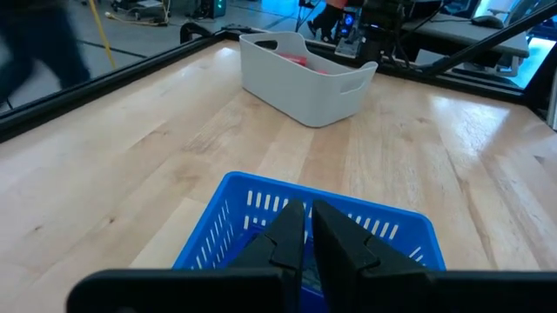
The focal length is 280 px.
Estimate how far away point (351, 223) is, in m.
0.08
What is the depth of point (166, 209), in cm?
25.3
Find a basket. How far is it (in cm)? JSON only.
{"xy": [318, 98], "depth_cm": 37.3}
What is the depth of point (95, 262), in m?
0.20
